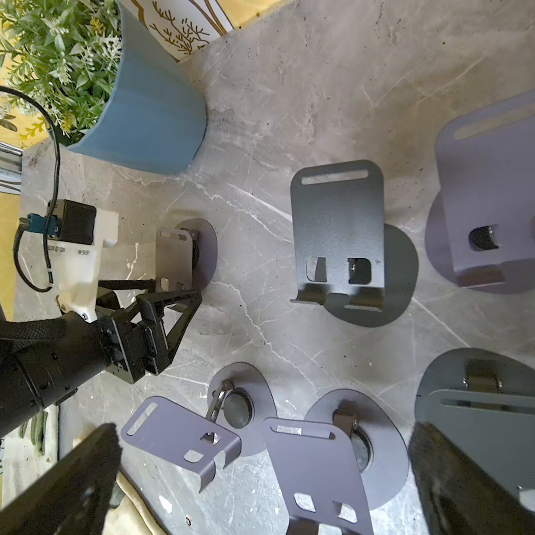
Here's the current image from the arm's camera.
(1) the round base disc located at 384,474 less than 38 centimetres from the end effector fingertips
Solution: yes
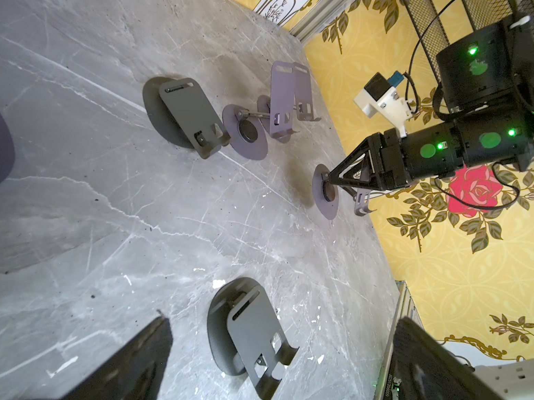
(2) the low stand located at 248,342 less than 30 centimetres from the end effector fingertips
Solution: yes
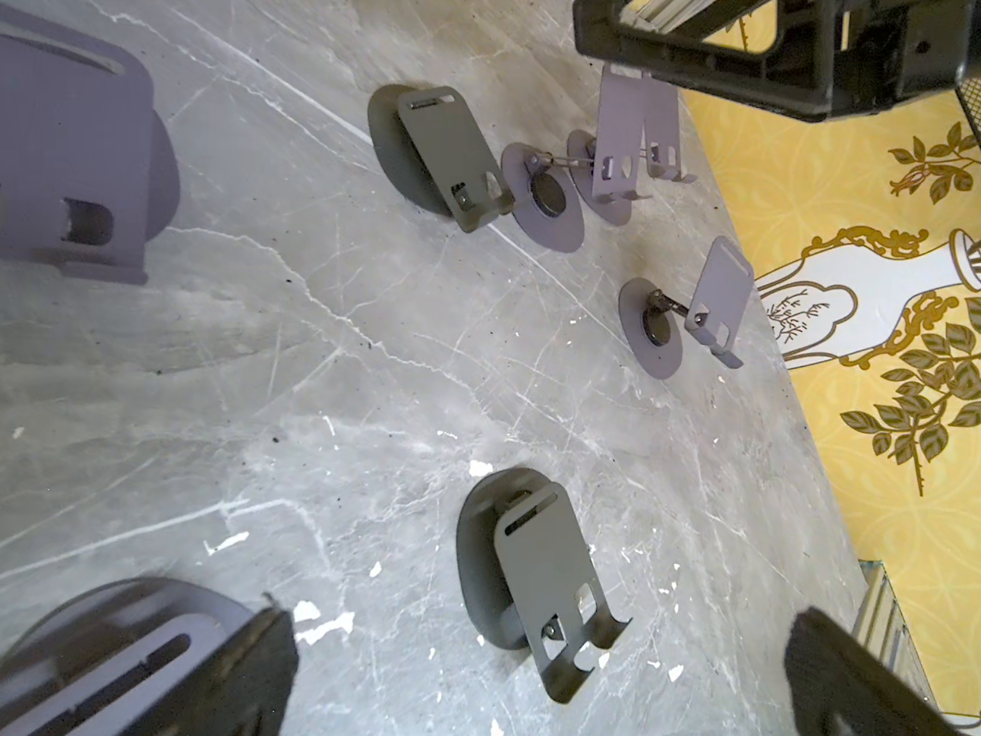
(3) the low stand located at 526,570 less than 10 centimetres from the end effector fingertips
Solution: no
